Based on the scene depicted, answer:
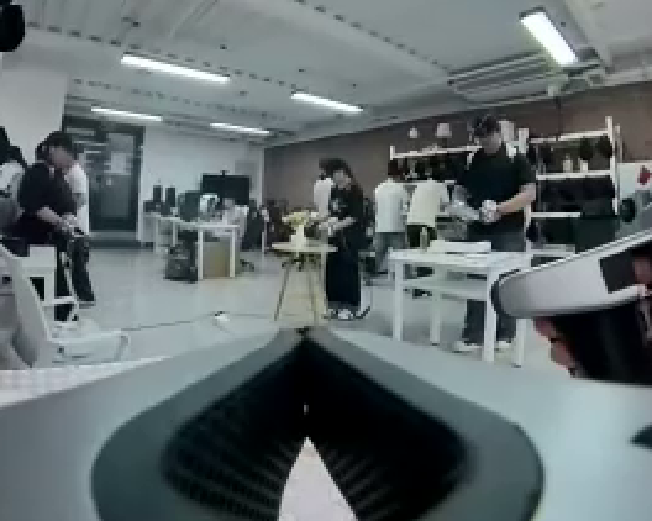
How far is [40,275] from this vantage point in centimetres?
155.7

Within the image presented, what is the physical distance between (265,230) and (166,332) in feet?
8.517

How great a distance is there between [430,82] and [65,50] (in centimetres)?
447.2

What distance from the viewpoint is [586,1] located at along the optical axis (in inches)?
89.46

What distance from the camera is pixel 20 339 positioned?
1.292 metres

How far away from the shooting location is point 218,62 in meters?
3.969

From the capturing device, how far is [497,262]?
2.196 metres

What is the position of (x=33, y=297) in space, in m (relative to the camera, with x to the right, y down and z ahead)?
(-1.002, 0.191, 1.124)

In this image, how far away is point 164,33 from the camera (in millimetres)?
3100

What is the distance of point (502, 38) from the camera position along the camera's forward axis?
3.138 metres

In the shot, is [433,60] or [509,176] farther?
[433,60]

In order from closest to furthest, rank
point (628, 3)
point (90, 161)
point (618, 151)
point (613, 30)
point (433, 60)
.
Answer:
point (628, 3) < point (613, 30) < point (618, 151) < point (433, 60) < point (90, 161)

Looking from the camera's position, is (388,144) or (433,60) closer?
(433,60)

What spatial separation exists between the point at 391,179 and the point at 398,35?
81.81 inches

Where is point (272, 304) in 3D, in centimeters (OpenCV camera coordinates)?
(-55.1, 47.7, 402.1)

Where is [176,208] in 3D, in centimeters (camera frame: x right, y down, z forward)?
(-213.2, -67.0, 507.9)

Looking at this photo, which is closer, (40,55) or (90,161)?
(40,55)

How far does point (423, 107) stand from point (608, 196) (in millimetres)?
2537

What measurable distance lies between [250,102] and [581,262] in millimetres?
5129

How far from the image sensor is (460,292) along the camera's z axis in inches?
97.49

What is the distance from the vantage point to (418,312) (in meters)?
3.860

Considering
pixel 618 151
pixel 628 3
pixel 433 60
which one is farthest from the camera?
pixel 433 60

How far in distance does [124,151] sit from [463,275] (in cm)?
480.0
